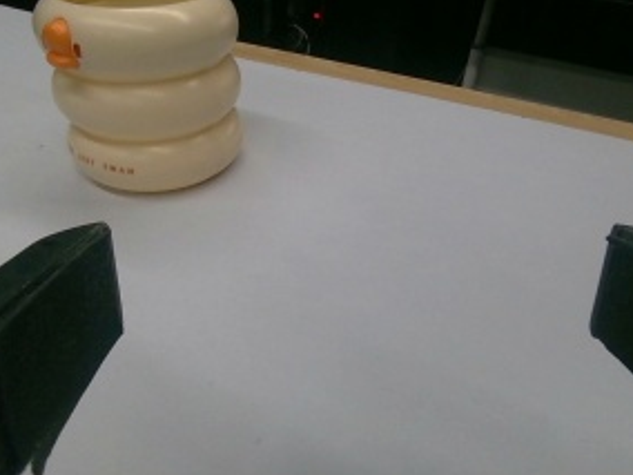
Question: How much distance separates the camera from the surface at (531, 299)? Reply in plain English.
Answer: Maybe 22 cm.

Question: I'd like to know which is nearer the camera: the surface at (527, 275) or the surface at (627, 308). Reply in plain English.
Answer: The surface at (627, 308) is the nearer one.

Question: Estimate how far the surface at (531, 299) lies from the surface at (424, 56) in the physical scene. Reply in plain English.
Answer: It comes to 166 cm.

